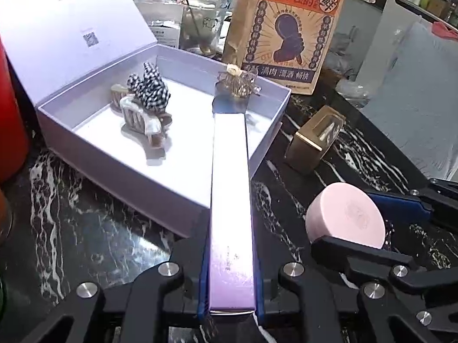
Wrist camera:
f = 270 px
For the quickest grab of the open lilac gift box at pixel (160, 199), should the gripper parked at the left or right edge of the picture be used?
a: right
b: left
b
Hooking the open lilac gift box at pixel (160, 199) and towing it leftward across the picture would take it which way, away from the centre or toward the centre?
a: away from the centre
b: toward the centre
a
